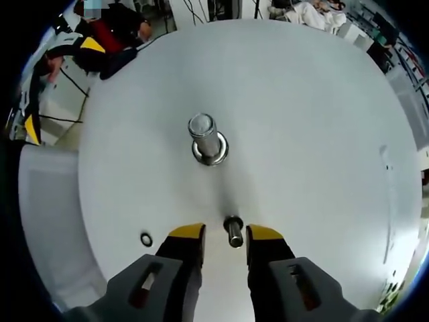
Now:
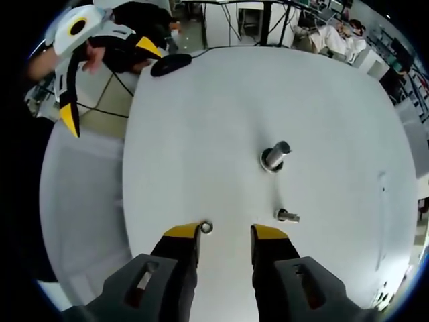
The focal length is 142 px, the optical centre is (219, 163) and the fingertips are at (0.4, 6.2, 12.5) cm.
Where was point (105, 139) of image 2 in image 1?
[62, 154]
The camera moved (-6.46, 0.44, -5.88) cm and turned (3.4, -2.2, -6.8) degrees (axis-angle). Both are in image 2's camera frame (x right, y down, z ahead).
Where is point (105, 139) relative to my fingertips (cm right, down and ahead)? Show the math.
Same point in image 1: (62, 154)
Lens distortion: too large to triangulate
Depth ~ 21.0 cm
Right of the camera ~ -22.5 cm
Down from the camera ~ -4.9 cm
Offset = (right, down, depth) - fingertips = (-22.5, -4.9, 21.0) - (0.4, 6.2, 12.5) = (-22.9, -11.1, 8.5) cm
Would closing now pinch that exact spot? no
